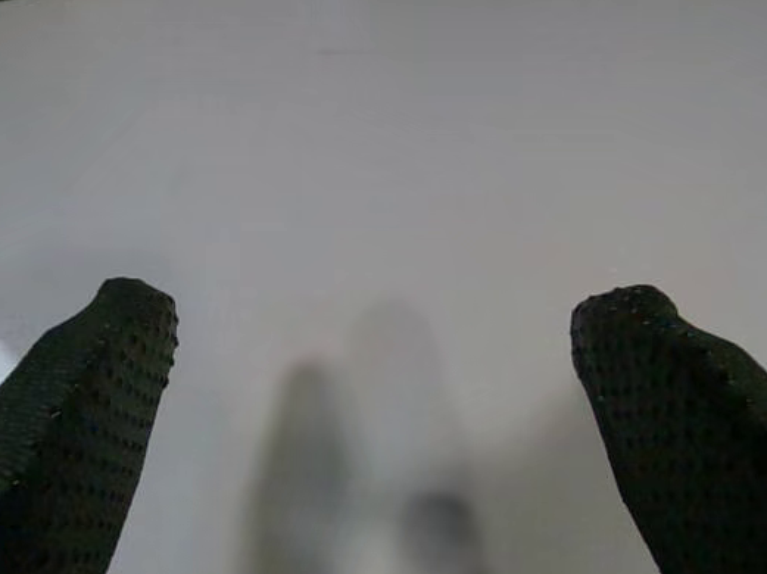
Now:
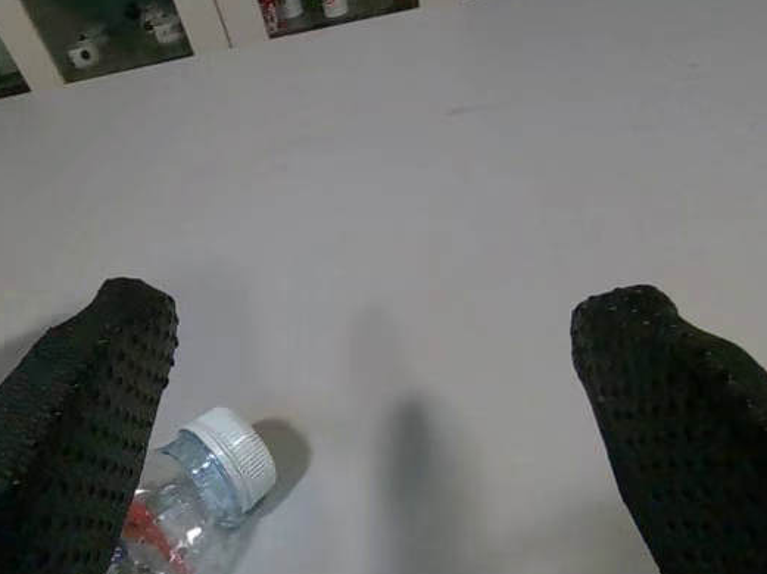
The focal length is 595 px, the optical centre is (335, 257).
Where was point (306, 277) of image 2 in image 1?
[146, 207]
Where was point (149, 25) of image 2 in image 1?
out of view
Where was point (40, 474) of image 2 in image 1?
on the gripper
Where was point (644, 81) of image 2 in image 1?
[511, 26]
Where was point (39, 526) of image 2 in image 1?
on the gripper
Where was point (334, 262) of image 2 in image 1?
[179, 192]
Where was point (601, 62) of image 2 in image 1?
[473, 8]
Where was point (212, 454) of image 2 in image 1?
hidden
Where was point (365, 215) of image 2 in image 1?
[219, 146]
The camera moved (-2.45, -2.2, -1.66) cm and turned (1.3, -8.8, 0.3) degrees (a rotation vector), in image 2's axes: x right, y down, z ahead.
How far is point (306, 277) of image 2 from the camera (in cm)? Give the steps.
Match in image 1: (146, 207)
Lens distortion: small
Corrected for the turn = (146, 207) rotated by (-1.3, 8.8, -0.3) degrees = (243, 223)
Parallax in x = 243 − 306 = -63 px
Pixels from centre = 243 − 335 = -92 px
Depth = (focal length × move right − pixels from centre × move ahead) ÷ parallax = (595 × (-2.45) − (-92) × (-1.66)) ÷ (-63) = (-1457.75 − 152.72) ÷ (-63) = -1610.47 ÷ (-63) = 25.6 cm
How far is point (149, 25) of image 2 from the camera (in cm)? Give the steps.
Match in image 1: out of view, so can't triangulate
Depth by eye ≈ 101.7 cm
